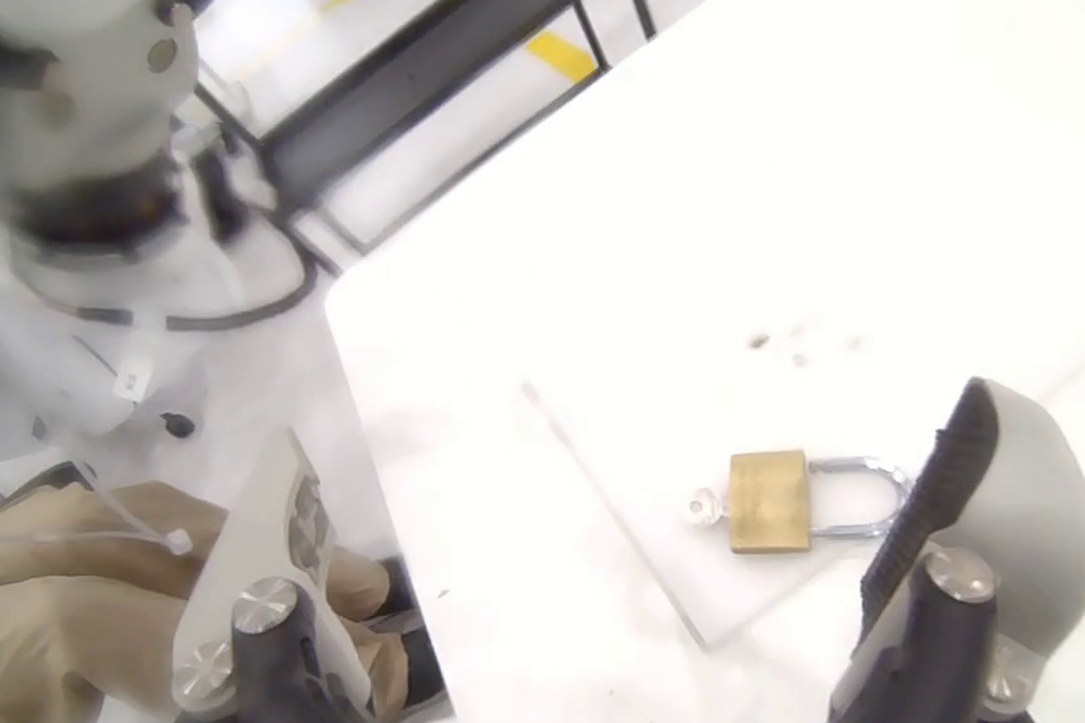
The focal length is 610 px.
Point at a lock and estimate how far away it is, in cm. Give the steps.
Pixel: (769, 486)
Edge pixels: (799, 451), (799, 551)
Size in the image = 551 − 451 = 100 px
Real size ≈ 4.4 cm
Distance from the camera = focal length × real size / size in the image = 610 × 4.4 / 100 = 26.8 cm
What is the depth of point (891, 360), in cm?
28.6
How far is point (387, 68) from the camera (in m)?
1.162
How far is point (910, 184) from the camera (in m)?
0.330
